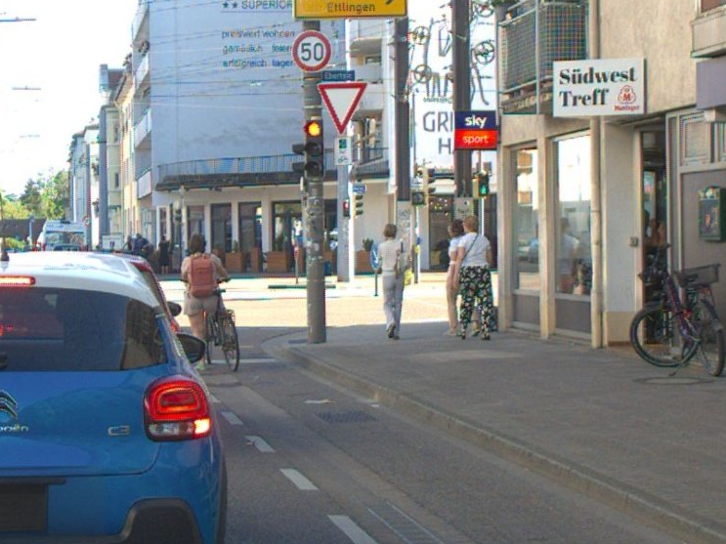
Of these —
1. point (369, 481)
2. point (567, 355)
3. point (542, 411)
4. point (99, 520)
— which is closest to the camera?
point (99, 520)

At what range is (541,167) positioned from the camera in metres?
21.8

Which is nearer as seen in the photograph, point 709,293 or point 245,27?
point 709,293

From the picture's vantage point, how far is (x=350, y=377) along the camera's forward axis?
692 inches

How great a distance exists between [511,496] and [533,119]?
12.9 m

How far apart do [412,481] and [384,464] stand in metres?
0.80

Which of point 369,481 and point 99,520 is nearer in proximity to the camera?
point 99,520

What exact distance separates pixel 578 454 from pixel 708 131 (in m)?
6.67

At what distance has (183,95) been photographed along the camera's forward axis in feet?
241

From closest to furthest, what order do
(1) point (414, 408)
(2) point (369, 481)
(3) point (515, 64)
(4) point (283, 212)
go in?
(2) point (369, 481) → (1) point (414, 408) → (3) point (515, 64) → (4) point (283, 212)

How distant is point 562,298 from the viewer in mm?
21577

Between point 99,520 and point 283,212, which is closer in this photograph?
point 99,520

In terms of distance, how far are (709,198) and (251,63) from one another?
5890cm

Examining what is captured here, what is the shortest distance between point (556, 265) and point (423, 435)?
29.5ft

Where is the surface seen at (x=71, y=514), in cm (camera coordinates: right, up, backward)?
(-101, -80, -541)

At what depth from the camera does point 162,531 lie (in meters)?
5.53

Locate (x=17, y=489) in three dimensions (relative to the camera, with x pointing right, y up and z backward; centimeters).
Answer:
(-121, -73, -545)

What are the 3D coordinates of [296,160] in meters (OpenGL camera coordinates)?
(-3.17, 5.01, -74.60)

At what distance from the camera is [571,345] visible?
20.1 meters

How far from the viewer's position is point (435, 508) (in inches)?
380

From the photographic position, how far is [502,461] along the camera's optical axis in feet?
37.4

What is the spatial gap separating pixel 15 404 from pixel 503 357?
13.1 metres

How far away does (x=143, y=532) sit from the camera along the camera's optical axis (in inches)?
217
